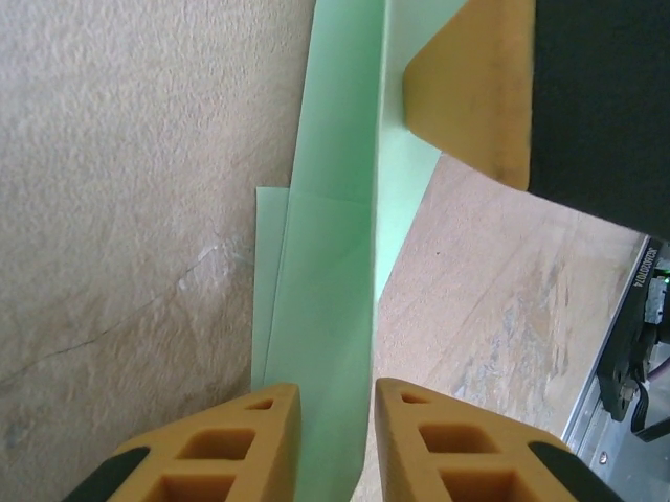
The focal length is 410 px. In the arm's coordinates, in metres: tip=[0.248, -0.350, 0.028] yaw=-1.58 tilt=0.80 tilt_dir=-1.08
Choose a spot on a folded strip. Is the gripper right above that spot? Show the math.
Folded strip: pixel (330, 263)
Where the gripper would land: (314, 387)
Error right in the picture: about 0.006 m
Error up in the picture: about 0.030 m
Picture right, in the arm's axes = (cos(yaw), sin(yaw)) = (cos(-1.58), sin(-1.58)) = (-0.009, -1.000)
Picture up, in the arm's axes = (-sin(yaw), cos(yaw)) = (1.000, -0.009)
Move = error right * picture right + error up * picture up = 0.006 * (-0.009, -1.000) + 0.030 * (1.000, -0.009) = (0.030, -0.006) m
Target = tip + move = (0.248, -0.350) + (0.030, -0.006) = (0.278, -0.356) m
Distance to move = sqrt(0.030^2 + (-0.006)^2) = 0.031 m
Lined up (within 0.02 m)? 0.031 >= 0.02, so no
